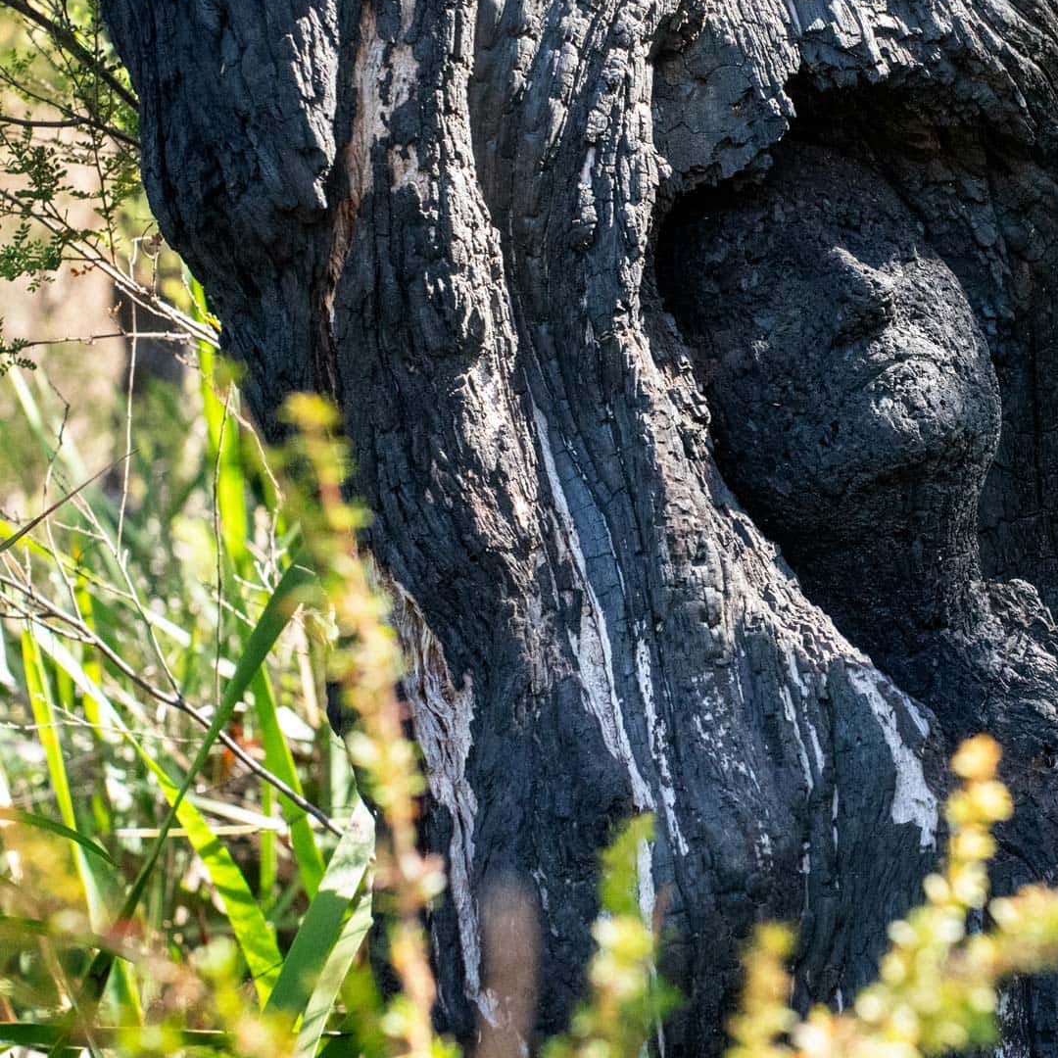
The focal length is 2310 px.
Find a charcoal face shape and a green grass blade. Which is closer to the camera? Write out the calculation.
Charcoal face shape: pixel (838, 376), depth ≈ 110.8 cm
Green grass blade: pixel (221, 714), depth ≈ 127.9 cm
Comparison: 110.8 < 127.9
Closer to the camera: charcoal face shape
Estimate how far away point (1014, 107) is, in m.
1.16
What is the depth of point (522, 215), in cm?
104.4
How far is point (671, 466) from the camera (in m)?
1.05
